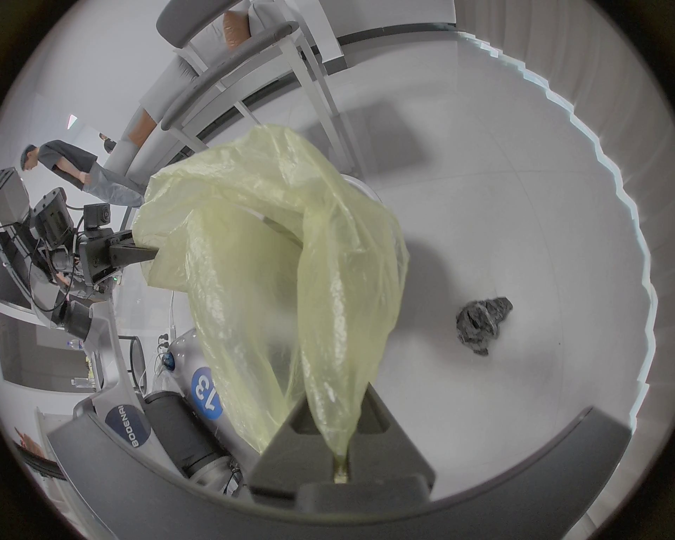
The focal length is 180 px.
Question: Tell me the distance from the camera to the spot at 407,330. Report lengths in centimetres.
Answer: ~39.7 centimetres.

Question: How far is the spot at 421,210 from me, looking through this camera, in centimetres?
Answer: ~44.5 centimetres.

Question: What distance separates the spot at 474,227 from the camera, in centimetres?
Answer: ~38.8 centimetres.

